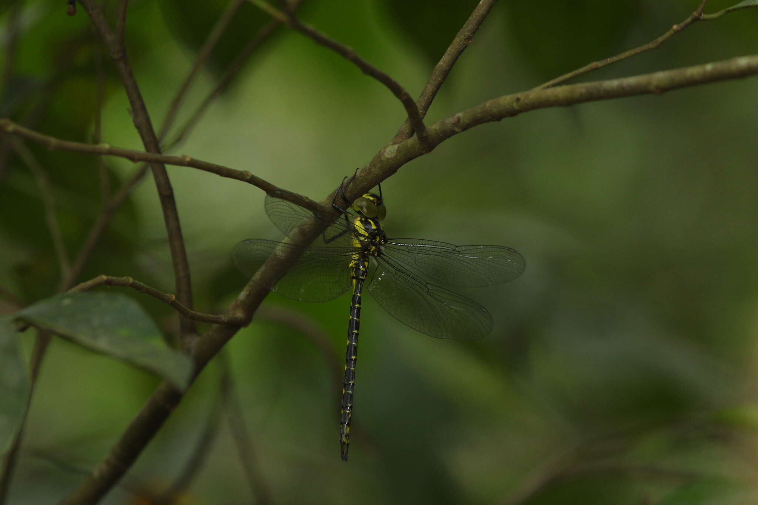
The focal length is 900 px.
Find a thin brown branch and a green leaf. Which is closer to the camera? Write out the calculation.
Thin brown branch: at (157, 295), depth ≈ 24.3 cm
Green leaf: at (110, 332), depth ≈ 20.9 cm
Comparison: 20.9 < 24.3
Answer: green leaf
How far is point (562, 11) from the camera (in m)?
0.31
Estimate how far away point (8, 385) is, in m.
0.21
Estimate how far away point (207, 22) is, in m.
0.34
